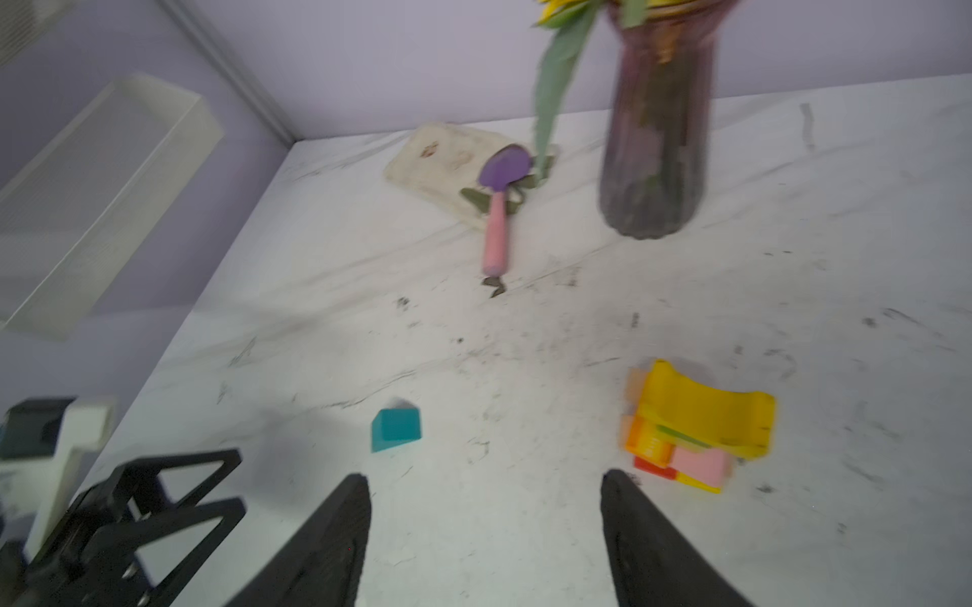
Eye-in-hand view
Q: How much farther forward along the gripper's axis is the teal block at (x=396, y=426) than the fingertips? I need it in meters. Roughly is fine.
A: 0.19
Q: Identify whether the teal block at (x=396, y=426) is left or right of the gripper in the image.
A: left
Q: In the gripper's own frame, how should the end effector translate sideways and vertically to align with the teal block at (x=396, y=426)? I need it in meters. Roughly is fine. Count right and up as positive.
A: (-0.08, -0.18)
